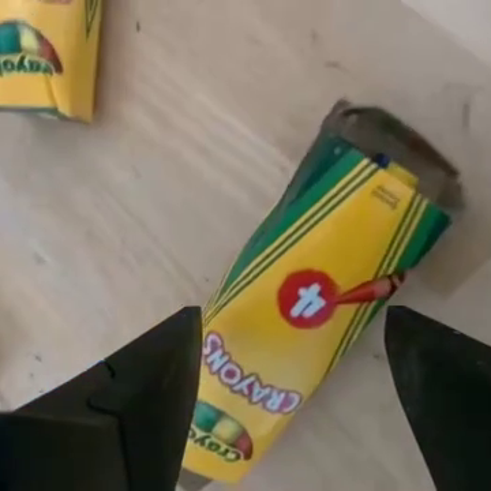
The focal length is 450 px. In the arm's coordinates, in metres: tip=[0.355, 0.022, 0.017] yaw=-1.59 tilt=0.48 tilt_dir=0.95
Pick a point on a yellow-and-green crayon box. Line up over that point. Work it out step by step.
Yellow-and-green crayon box: at (288, 314)
Where the gripper would land: (294, 324)
Gap right in the picture ≈ 0.001 m
Gap up in the picture ≈ 0.004 m
Picture right, in the arm's axes = (cos(yaw), sin(yaw)) = (cos(-1.59), sin(-1.59)) = (-0.019, -1.000)
Picture up, in the arm's axes = (-sin(yaw), cos(yaw)) = (1.000, -0.019)
Move = gap right × picture right + gap up × picture up = 0.001 × (-0.019, -1.000) + 0.004 × (1.000, -0.019) = (0.004, -0.001) m
Target = tip + move = (0.355, 0.022) + (0.004, -0.001) = (0.359, 0.021) m
Length of the move = √(0.004² + (-0.001)²) = 0.004 m
Lined up already (within 0.02 m)? 0.004 < 0.02, so yes
